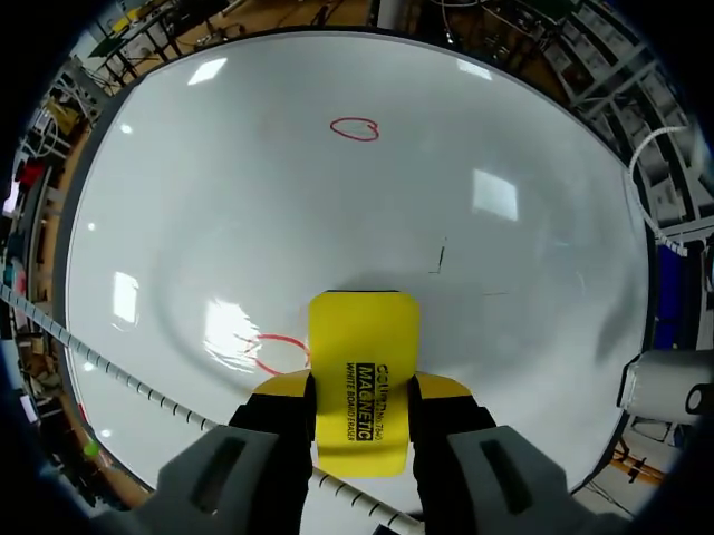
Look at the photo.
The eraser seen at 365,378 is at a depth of 0.091 metres.
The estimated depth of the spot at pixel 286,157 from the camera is 0.140 metres.
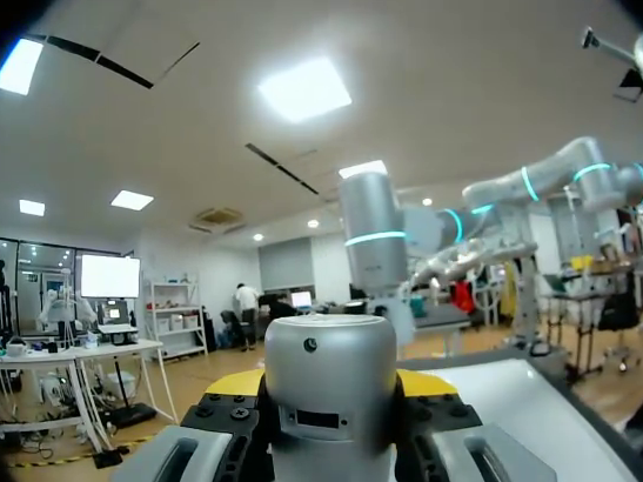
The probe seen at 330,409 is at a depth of 0.066 metres.
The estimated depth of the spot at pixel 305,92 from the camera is 1.758 metres.
